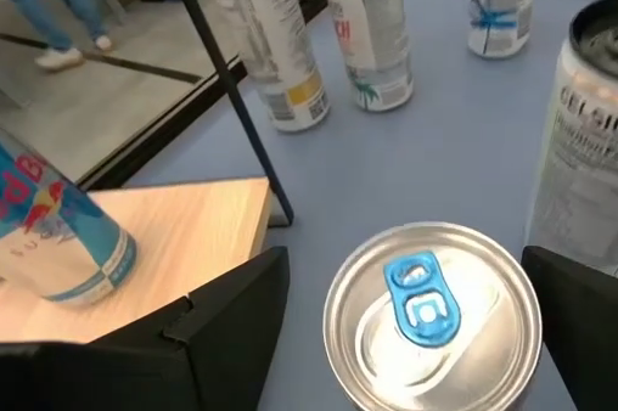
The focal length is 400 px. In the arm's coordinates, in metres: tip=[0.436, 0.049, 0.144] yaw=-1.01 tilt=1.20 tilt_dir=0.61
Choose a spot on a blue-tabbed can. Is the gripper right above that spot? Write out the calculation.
Blue-tabbed can: at (428, 327)
Where the gripper would land: (405, 265)
Error right in the image ≈ 0.004 m
Error up in the image ≈ -0.022 m
Image right, in the arm's axes = (cos(yaw), sin(yaw)) = (cos(-1.01), sin(-1.01)) = (0.532, -0.847)
Image up, in the arm's axes = (-sin(yaw), cos(yaw)) = (0.847, 0.532)
Move = error right · image right + error up · image up = 0.004 · (0.532, -0.847) + (-0.022) · (0.847, 0.532) = (-0.017, -0.015) m
Target = tip + move = (0.436, 0.049) + (-0.017, -0.015) = (0.419, 0.034) m
Length of the move = √((-0.017)² + (-0.015)²) = 0.023 m
Lined up (within 0.02 m)? 0.023 ≥ 0.02, so no
